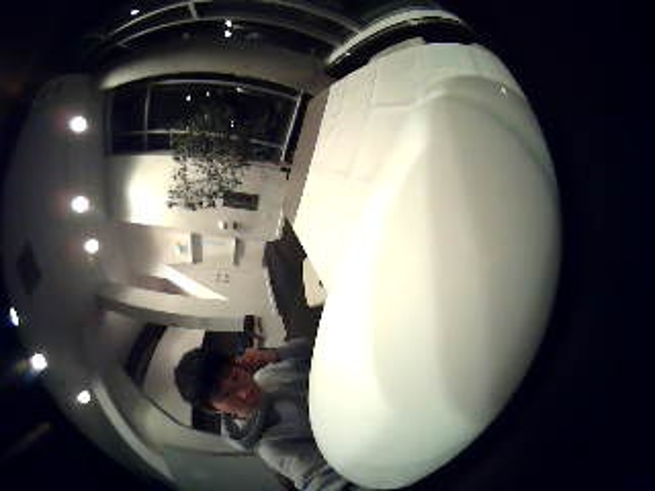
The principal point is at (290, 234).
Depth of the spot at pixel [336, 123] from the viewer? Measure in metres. 0.60 m
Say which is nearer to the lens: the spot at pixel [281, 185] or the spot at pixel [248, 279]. The spot at pixel [281, 185]
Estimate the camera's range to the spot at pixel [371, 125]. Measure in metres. 0.41 m
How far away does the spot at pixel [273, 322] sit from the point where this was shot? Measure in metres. 2.78 m
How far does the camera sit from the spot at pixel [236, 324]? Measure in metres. 2.82 m
